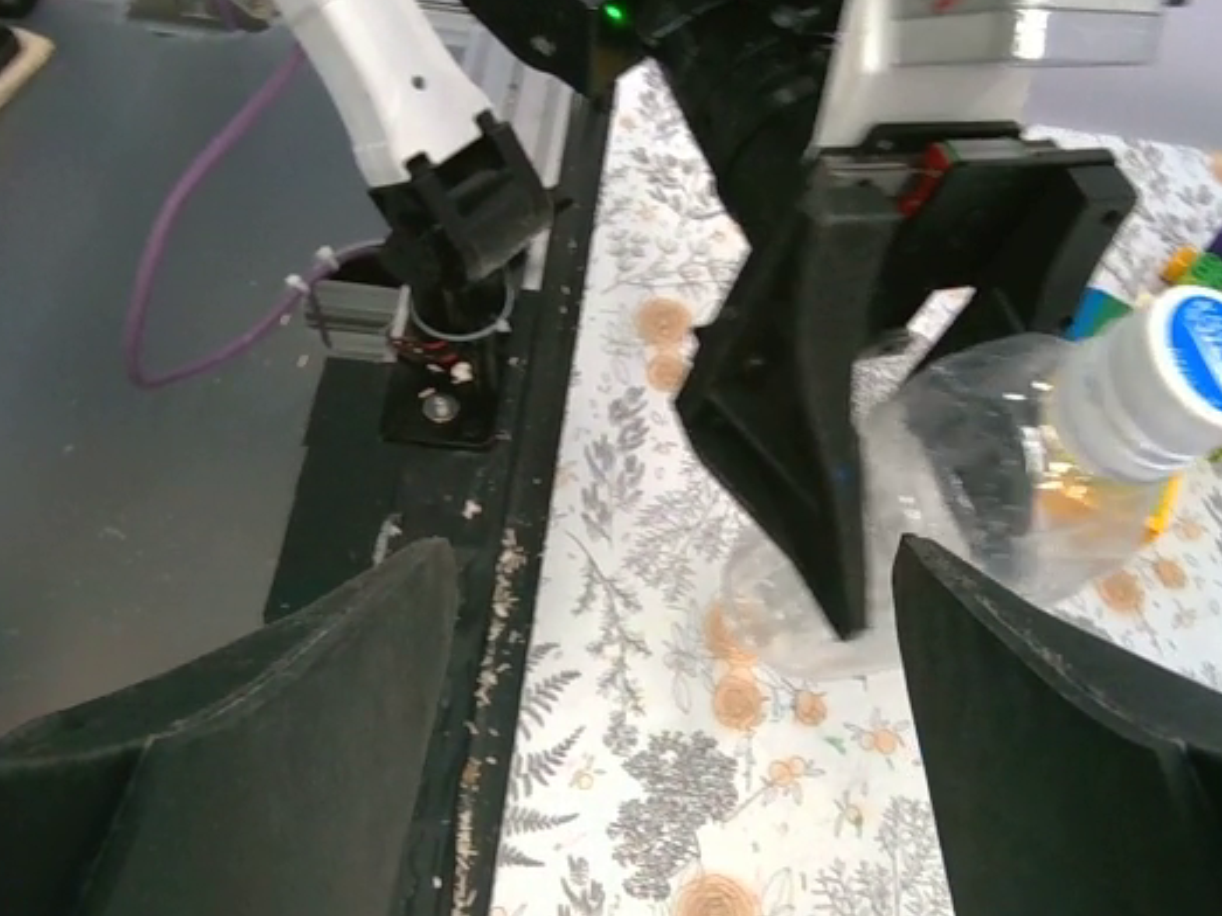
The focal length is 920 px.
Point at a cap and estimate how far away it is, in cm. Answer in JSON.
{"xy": [1183, 377], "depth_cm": 15.9}
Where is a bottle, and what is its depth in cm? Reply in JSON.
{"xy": [1033, 447], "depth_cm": 19.0}
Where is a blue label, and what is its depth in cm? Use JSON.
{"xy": [1220, 349], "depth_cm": 16.2}
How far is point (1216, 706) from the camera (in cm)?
8.1
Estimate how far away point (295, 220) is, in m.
0.624
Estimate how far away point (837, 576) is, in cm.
24.4
